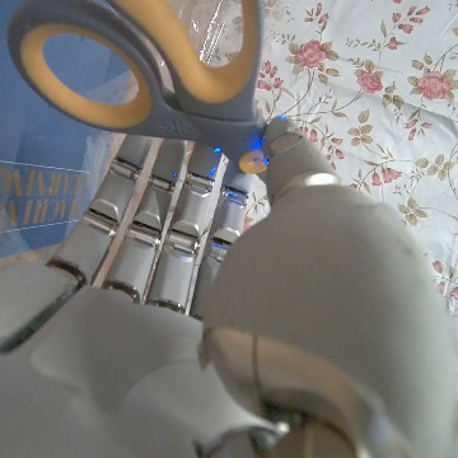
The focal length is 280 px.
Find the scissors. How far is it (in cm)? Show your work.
Pixel: (204, 113)
Edges: (32, 86), (255, 86)
Size in pixels = 255 - 32 = 223 px
Actual size ≈ 7.7 cm
Distance = focal length * actual size / size in pixels = 280 * 7.7 / 223 = 9.7 cm
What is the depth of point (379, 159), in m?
0.574
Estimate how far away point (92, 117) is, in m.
0.109
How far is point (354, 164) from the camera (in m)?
0.579
